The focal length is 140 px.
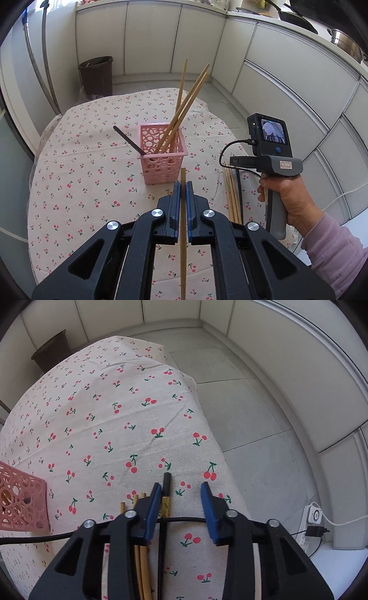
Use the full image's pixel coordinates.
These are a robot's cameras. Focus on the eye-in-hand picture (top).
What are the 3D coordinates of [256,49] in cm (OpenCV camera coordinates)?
(47.4, -66.2, 66.2)

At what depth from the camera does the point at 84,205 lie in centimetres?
22.1

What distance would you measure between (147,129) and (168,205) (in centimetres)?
19.4

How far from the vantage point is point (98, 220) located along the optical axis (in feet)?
0.69

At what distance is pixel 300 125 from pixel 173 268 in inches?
30.71

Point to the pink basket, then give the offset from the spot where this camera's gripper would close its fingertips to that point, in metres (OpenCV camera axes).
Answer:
[162, 161], offset (-0.035, -0.017, 0.098)

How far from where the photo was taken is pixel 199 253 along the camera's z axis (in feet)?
0.68

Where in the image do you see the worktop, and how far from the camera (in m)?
(76, 184), 0.243 m

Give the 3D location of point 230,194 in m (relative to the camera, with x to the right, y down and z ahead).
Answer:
(0.104, 0.098, 0.298)

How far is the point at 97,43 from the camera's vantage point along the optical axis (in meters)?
0.69

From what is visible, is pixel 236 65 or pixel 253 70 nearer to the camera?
pixel 253 70

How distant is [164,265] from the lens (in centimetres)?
18.5

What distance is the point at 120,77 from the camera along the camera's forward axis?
1009 millimetres

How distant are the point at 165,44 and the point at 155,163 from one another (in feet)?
3.62

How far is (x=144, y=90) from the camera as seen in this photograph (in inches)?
40.88

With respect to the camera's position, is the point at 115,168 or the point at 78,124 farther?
the point at 78,124

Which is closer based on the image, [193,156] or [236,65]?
[193,156]

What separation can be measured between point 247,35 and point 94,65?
103.2 centimetres

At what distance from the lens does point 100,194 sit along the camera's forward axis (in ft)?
0.81
